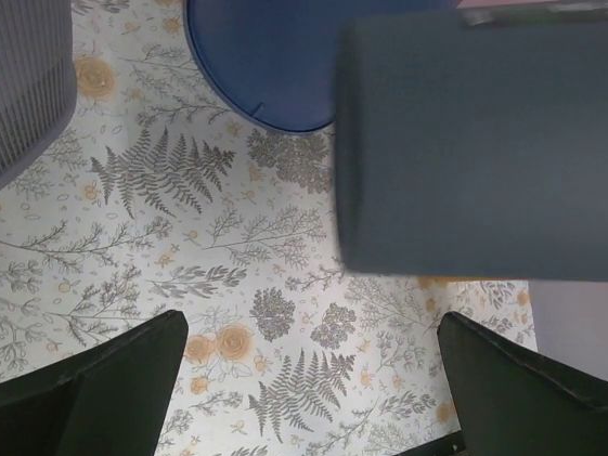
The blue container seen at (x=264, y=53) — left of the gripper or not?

Yes.

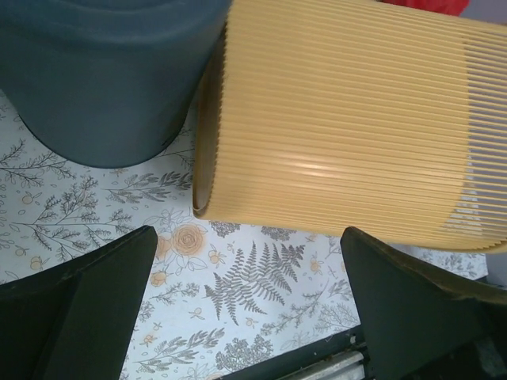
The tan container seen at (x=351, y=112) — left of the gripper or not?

No.

